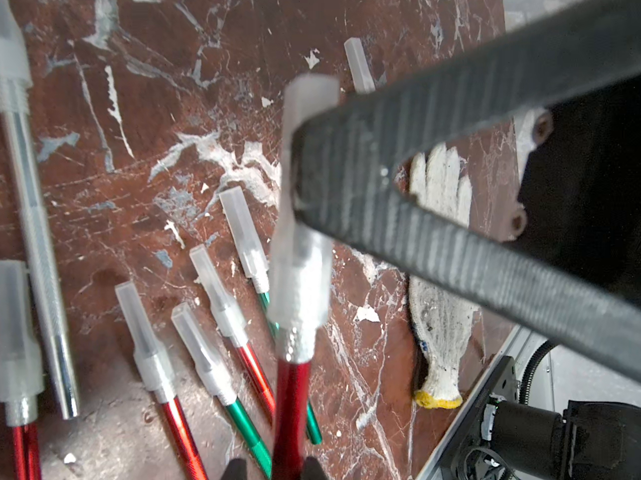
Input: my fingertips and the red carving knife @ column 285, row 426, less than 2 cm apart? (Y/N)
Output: N
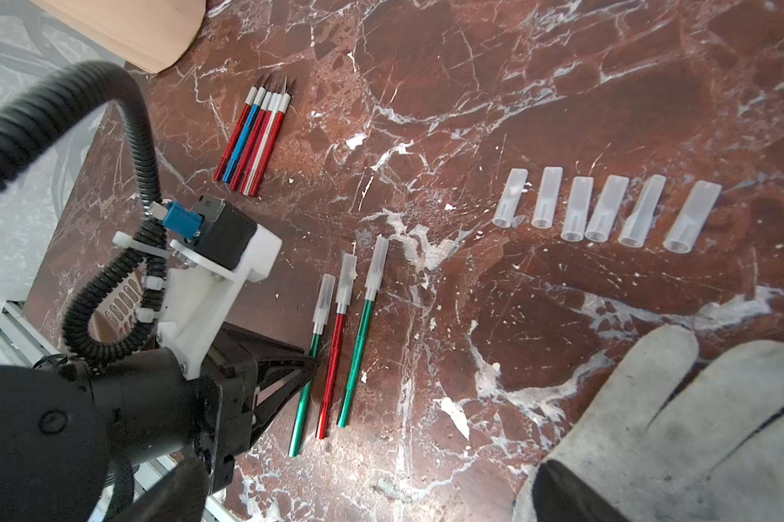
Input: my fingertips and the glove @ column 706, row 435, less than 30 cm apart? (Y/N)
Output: Y
